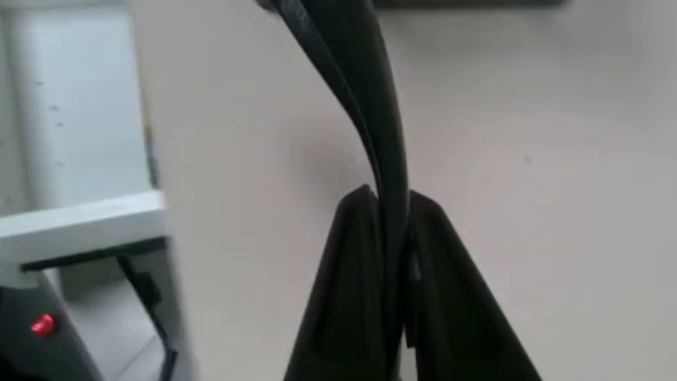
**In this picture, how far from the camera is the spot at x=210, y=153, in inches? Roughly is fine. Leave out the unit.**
8

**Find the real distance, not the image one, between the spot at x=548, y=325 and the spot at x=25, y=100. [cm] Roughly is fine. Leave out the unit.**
62

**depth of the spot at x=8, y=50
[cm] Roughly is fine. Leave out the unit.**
61

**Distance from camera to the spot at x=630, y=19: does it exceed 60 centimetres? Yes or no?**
no

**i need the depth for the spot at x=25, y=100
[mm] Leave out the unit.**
606

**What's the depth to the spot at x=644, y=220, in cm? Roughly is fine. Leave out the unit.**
24

